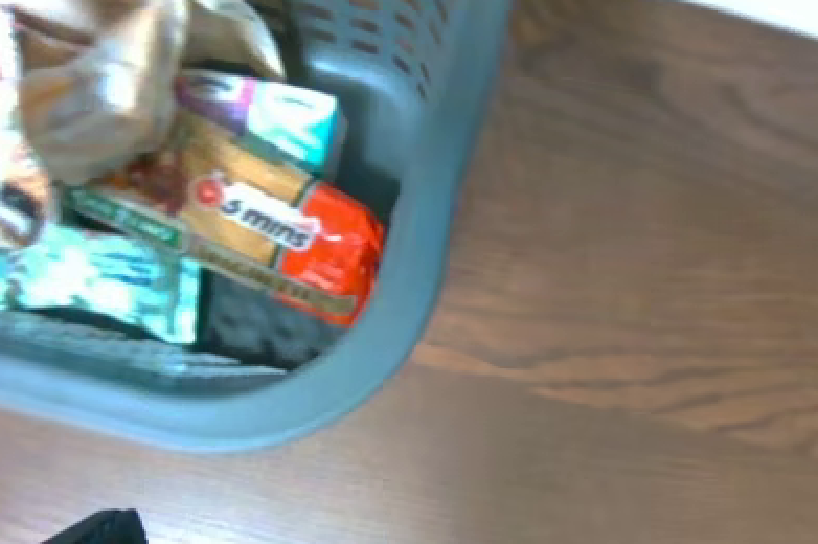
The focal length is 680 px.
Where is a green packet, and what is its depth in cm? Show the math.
Location: (86, 270)
Edges: (82, 309), (96, 233)
Span in pixels = √((96 − 82)² + (309 − 233)²) = 77 px
True span ≈ 4.7 cm
Distance = focal length × true span / span in pixels = 680 × 4.7 / 77 = 41.5 cm
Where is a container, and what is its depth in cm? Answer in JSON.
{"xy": [388, 9], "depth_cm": 42.3}
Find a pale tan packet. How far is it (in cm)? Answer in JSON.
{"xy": [128, 15], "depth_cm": 37.8}
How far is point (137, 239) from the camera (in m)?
0.41
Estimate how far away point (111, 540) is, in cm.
8.6
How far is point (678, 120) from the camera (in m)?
0.55
